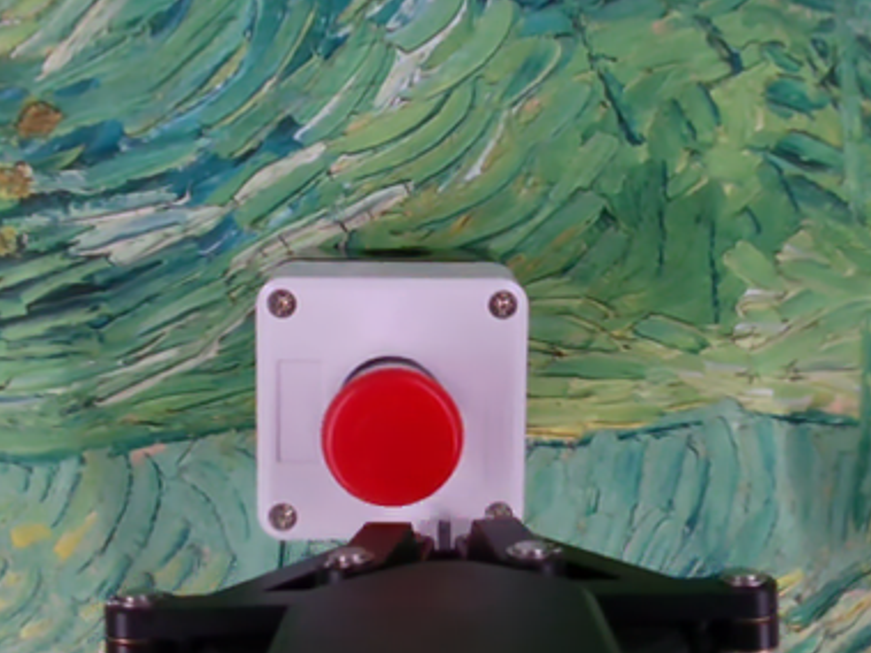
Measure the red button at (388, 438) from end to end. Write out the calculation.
Physical size ≈ 2.9 cm
Endpoints: (342, 485), (440, 388)
Size in the image = √((440 - 342)² + (485 - 388)²) = 138 px
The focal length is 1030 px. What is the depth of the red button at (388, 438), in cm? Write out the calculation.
Depth = focal length · physical size / size in the image = 1030 · 2.9 / 138 = 21.6 cm
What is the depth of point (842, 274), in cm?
29.3
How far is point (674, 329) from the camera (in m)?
0.292
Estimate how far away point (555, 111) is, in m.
0.282
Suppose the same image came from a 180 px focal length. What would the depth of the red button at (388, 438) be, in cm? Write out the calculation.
Depth = focal length · physical size / size in the image = 180 · 2.9 / 138 = 3.8 cm
